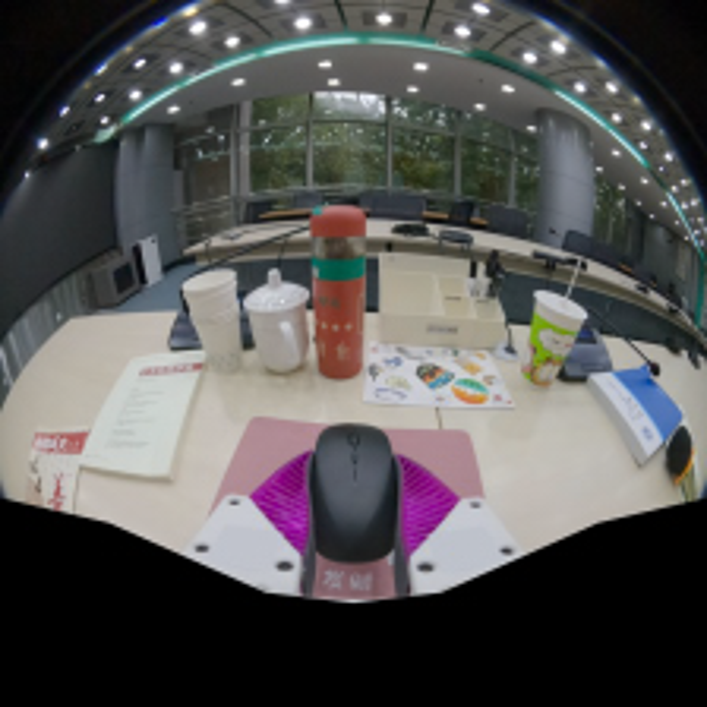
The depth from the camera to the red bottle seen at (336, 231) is 28.2 centimetres.
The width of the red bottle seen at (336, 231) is 6.1 centimetres.
